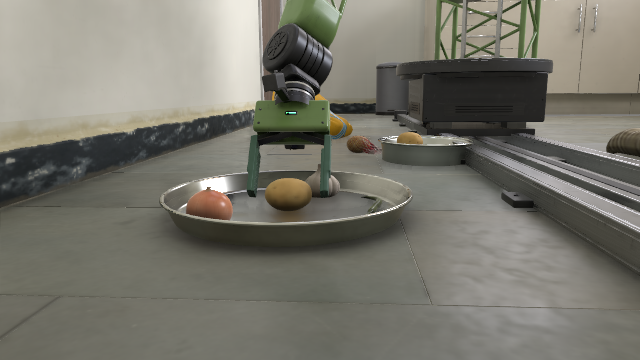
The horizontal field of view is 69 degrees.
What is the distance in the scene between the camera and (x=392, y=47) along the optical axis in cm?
362.0

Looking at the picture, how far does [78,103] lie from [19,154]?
0.215m

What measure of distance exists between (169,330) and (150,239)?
0.230 metres

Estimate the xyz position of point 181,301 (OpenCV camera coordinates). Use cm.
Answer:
(-11.3, 9.9, 37.8)

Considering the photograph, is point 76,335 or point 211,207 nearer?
point 76,335

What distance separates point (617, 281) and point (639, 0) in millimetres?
3271

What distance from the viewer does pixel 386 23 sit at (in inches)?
141.34

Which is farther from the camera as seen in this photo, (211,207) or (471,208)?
(471,208)

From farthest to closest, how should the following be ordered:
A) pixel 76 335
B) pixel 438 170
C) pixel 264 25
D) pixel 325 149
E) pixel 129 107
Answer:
pixel 264 25 > pixel 129 107 > pixel 438 170 > pixel 325 149 > pixel 76 335

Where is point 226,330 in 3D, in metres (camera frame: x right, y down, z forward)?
(-0.067, 0.107, 0.331)

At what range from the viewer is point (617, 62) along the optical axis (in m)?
2.982

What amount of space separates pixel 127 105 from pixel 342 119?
2.728 ft

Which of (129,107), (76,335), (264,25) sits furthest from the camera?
(264,25)

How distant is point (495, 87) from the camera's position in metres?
1.390

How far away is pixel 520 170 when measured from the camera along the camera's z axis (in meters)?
0.754

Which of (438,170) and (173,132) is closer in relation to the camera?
(438,170)

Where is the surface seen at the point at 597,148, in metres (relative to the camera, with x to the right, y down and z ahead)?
(0.814, -0.092, 1.365)

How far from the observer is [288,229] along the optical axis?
0.493 metres

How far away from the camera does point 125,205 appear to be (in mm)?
707

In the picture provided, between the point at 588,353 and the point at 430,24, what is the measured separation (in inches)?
129.47

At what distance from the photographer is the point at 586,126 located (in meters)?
2.216

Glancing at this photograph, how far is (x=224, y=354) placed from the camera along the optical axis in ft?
0.988

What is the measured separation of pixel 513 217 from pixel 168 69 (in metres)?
1.094
